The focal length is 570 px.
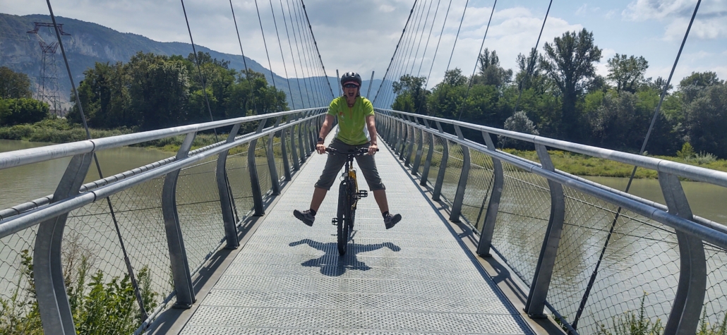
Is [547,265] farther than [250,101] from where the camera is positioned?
No

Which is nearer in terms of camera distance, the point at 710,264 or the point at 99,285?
the point at 710,264

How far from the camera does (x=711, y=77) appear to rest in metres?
32.3

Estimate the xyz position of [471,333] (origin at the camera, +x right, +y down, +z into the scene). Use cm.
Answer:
(58, 88, 304)

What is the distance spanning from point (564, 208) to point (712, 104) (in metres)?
22.1

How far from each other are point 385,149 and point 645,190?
14.8 meters

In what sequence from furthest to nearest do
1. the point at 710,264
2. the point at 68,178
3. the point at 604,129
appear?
the point at 604,129 > the point at 710,264 > the point at 68,178

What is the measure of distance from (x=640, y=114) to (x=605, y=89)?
33.9 m

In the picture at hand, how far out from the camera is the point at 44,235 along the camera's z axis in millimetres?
1823

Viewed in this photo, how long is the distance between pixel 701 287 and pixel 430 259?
2707 mm

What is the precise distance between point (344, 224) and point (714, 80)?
104 feet

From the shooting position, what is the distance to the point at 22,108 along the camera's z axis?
39.2 ft

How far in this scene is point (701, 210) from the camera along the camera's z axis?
49.6 feet

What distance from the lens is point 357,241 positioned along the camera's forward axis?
202 inches

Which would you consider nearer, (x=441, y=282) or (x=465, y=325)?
(x=465, y=325)

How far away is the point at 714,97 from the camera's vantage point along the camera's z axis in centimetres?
2206

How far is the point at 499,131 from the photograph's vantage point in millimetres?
4207

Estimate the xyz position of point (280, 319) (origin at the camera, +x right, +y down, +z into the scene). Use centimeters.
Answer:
(-46, 84, 314)

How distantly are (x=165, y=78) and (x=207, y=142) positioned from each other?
21045 mm

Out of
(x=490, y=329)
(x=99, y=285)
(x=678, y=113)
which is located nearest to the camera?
(x=490, y=329)

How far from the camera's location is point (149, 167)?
2.68 metres

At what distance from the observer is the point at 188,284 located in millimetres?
3258

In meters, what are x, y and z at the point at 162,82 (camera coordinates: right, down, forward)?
(-11.21, -4.77, 31.86)
